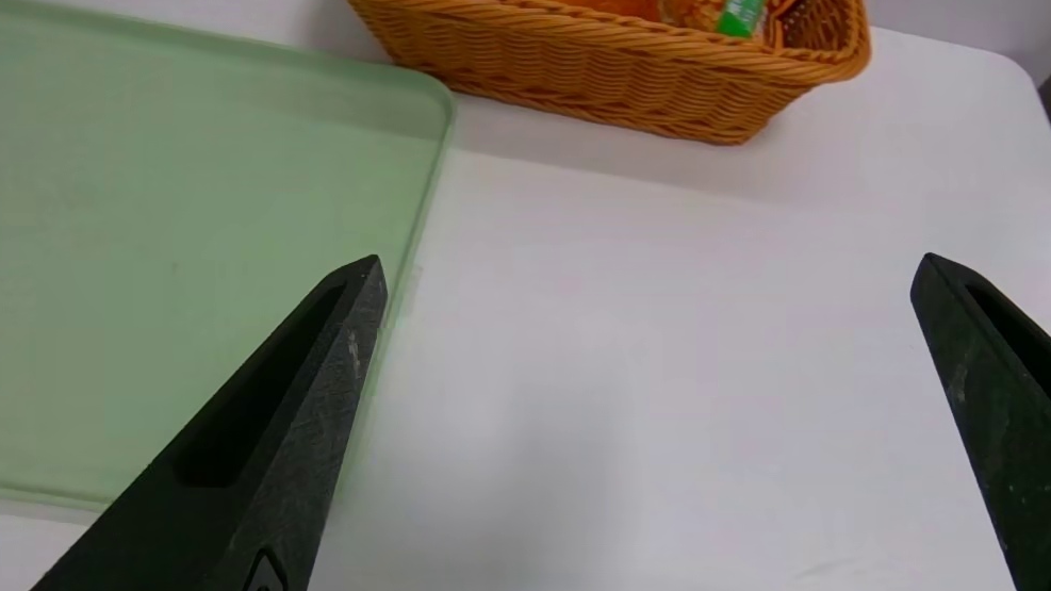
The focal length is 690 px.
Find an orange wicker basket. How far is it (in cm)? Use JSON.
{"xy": [560, 59], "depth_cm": 36.6}
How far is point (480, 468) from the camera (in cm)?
29.3
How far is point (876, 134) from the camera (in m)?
0.454
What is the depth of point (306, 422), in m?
0.087
